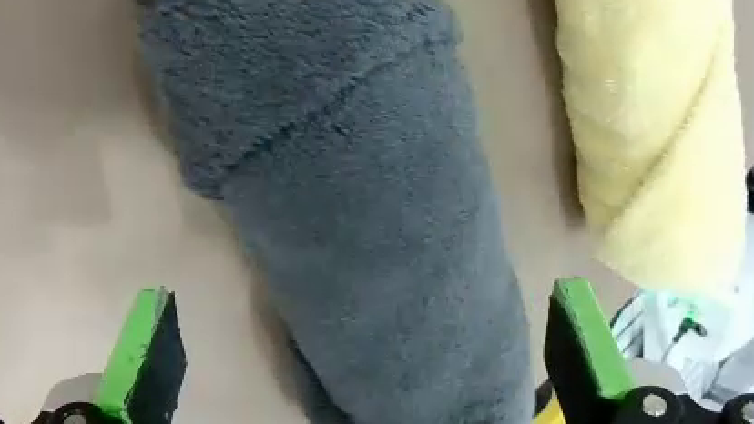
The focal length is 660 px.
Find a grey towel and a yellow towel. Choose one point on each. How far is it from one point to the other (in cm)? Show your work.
Grey towel: at (317, 181), depth ≈ 14.8 cm
Yellow towel: at (638, 19), depth ≈ 23.0 cm
Offset across the image ≈ 12.5 cm
Depth offset = 23.0 − 14.8 = 8.2 cm
Straight-line distance = √(offset across the image² + depth offset²) = √(12.5² + 8.2²) = 14.9 cm
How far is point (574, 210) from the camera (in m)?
0.31
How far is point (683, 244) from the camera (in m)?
0.26
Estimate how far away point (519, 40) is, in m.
0.27
